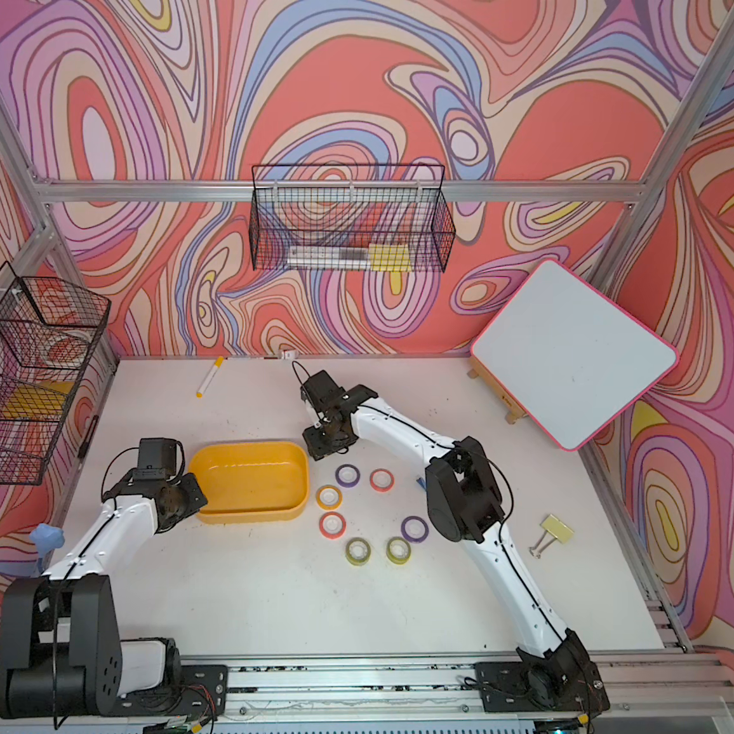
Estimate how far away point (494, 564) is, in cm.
65.1
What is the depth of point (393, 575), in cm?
87.2
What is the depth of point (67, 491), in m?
1.03
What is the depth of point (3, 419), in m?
0.77
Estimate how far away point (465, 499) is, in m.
0.65
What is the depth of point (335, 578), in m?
0.87
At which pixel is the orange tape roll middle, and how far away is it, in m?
(329, 496), 0.972 m
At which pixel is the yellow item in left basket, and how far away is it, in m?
(38, 399), 0.725 m
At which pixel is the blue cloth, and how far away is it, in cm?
(47, 538), 67.0 cm
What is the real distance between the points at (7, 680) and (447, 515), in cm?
51.6
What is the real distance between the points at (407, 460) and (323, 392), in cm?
22.5
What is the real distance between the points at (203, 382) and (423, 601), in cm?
70.4
